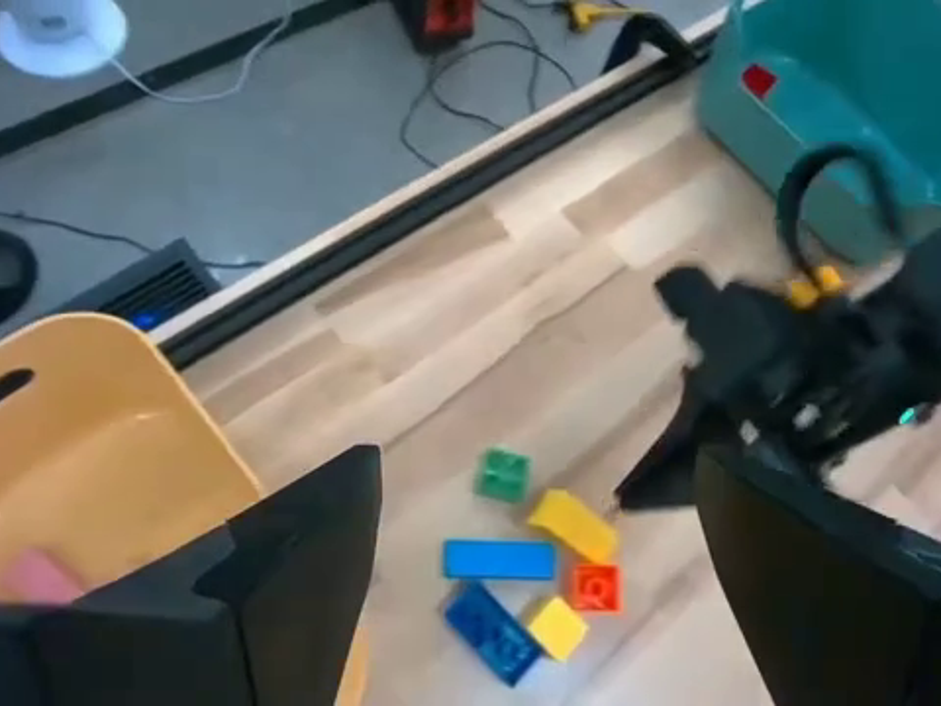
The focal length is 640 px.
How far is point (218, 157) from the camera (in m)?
1.52
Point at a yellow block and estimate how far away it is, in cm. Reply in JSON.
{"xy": [563, 516], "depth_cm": 44.9}
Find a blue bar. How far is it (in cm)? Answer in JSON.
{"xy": [520, 559], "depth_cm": 44.0}
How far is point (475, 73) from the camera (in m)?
1.70
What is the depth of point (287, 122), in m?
1.58
